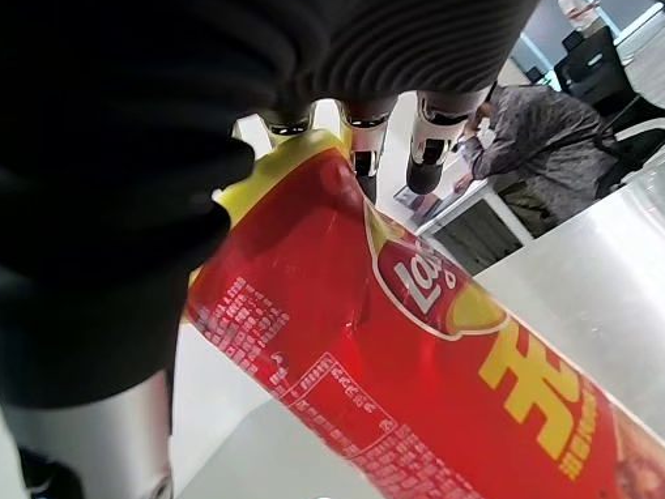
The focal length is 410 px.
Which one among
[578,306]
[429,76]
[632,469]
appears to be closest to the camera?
[429,76]

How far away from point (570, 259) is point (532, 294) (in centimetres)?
5.1

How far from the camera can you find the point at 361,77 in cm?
8.2

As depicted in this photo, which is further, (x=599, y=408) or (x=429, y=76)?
(x=599, y=408)

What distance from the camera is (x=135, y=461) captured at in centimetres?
6.5

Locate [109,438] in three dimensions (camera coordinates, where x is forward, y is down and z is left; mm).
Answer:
(61, 28, 34)

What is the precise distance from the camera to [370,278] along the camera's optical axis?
0.105 metres

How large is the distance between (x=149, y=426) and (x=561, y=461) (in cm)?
9.9

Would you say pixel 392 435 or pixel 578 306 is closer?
pixel 392 435

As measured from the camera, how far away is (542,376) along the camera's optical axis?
11.2cm

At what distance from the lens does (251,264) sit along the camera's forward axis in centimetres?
10.0

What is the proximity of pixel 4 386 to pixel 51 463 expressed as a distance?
0.55 inches

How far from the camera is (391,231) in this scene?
0.377 ft

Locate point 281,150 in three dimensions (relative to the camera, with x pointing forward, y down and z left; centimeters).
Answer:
(10.7, -2.6, 1.3)

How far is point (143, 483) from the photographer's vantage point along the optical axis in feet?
0.222

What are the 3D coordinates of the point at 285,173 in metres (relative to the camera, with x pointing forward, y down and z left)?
(0.103, -0.019, 0.012)

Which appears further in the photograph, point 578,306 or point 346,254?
point 578,306

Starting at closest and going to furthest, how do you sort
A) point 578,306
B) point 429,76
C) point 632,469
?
1. point 429,76
2. point 632,469
3. point 578,306

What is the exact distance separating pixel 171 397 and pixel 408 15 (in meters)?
0.076

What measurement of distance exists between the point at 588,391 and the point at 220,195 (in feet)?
0.381

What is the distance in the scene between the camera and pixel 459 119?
0.120 m

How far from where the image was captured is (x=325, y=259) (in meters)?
0.103
